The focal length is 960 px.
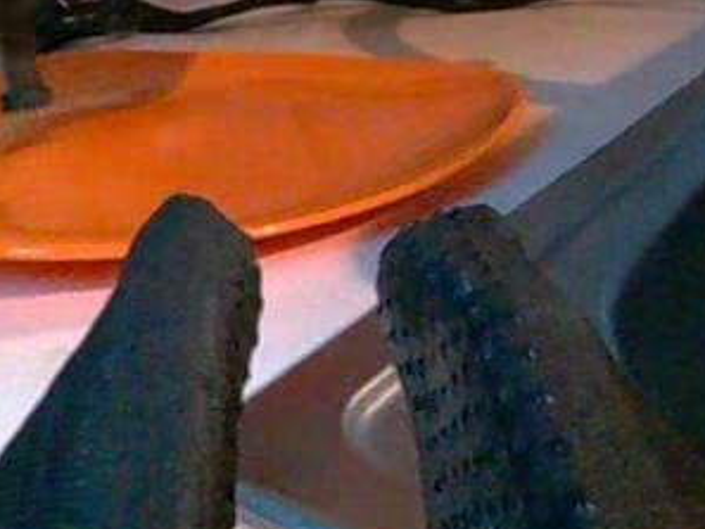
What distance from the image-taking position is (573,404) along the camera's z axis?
0.071m

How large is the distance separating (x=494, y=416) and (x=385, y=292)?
3.2 centimetres

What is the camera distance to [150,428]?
6.5 centimetres

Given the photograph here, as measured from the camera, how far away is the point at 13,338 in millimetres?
241

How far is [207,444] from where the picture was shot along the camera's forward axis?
0.216ft

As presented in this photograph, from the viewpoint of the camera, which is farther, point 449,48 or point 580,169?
point 449,48

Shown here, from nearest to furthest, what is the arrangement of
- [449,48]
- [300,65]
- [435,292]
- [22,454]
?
[22,454]
[435,292]
[300,65]
[449,48]

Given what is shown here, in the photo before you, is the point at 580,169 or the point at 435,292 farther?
the point at 580,169

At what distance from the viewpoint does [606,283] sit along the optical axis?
0.838 ft

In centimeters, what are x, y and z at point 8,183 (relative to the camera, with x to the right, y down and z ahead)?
(-11.6, -2.7, 31.1)

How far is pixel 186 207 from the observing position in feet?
0.312

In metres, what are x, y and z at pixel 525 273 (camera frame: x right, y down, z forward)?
(0.016, 0.001, 0.088)

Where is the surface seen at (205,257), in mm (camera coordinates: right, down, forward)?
(-13, -1, 86)

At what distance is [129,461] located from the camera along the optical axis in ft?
0.205

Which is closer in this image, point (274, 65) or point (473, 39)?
point (274, 65)

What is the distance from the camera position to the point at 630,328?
256mm

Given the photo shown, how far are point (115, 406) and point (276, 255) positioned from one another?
8.25 inches

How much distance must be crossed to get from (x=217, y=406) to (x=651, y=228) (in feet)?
0.790

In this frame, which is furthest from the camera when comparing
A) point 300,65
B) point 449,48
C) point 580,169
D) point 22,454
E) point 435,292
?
point 449,48

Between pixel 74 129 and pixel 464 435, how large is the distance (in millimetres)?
313

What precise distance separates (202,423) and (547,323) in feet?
0.098

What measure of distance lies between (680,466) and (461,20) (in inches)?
19.26

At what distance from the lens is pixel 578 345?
0.256 ft
